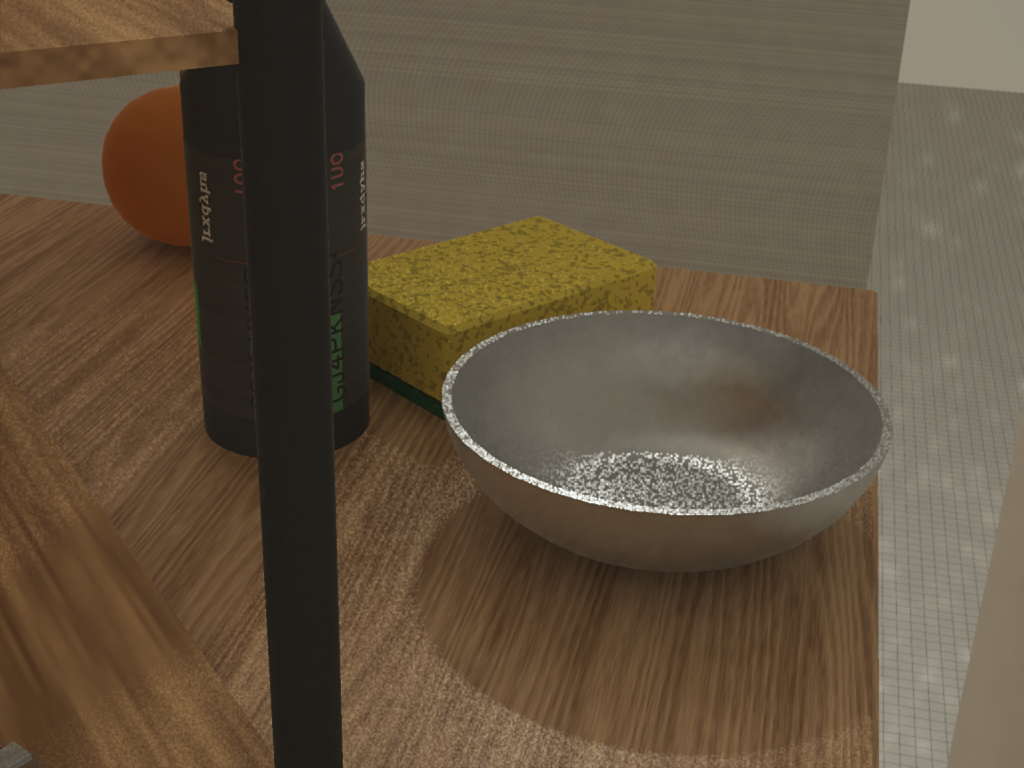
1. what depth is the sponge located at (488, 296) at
It's about 53.0 cm away.
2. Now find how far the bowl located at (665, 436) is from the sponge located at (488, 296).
approx 8.6 cm
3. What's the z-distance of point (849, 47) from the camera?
Close to 91.3 cm.
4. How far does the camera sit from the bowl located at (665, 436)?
Around 50.0 cm.
